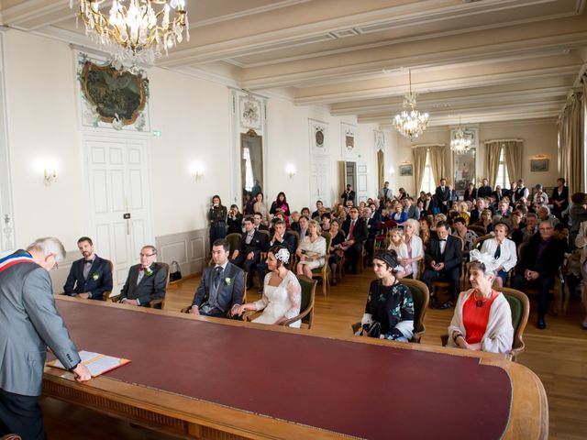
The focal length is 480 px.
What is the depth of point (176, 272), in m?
8.797
